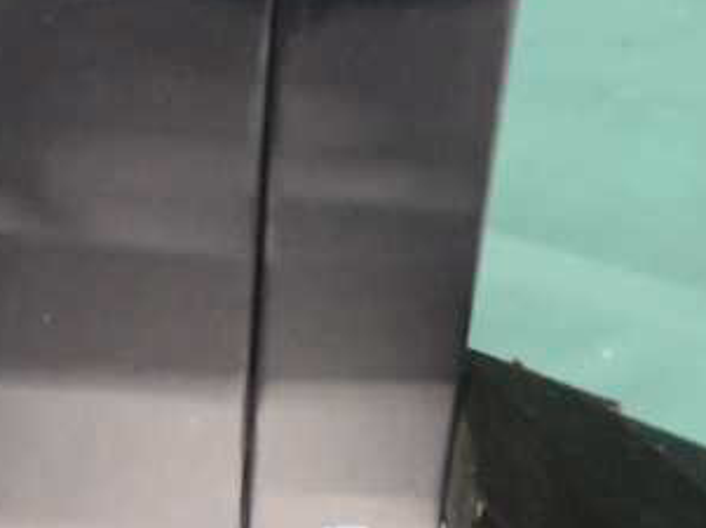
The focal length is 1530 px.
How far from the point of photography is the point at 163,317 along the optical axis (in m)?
0.142

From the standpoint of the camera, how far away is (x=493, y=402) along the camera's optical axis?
0.138 m

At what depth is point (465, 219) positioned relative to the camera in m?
0.141

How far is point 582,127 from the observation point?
1.641 feet

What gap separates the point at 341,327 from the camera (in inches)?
5.72

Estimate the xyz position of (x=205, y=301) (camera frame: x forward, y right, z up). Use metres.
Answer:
(0.142, -0.014, -0.003)

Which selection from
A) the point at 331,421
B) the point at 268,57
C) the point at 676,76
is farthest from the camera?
the point at 676,76

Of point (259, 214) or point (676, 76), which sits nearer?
point (259, 214)

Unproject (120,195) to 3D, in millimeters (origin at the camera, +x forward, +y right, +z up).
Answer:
(135, -21, 6)

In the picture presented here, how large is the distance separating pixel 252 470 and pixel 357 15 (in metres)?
0.049

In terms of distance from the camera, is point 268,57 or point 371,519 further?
point 371,519

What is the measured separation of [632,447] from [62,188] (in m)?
0.054

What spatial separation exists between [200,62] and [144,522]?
0.166 feet

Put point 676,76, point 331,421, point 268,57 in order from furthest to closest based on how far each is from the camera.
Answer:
point 676,76 > point 331,421 > point 268,57

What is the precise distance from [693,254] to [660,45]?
0.068 meters

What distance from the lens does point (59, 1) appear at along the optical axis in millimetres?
125

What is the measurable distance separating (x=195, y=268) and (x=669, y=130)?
0.379 metres

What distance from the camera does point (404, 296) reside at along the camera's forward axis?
0.144 m

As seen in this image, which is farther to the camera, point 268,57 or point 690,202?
point 690,202

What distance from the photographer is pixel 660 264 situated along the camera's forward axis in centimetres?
50.9

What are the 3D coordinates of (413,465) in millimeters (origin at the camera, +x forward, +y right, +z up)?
(154, 6, -20)

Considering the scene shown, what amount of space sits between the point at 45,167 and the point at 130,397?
2.6 centimetres

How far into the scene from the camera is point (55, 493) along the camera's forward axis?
15.1 cm
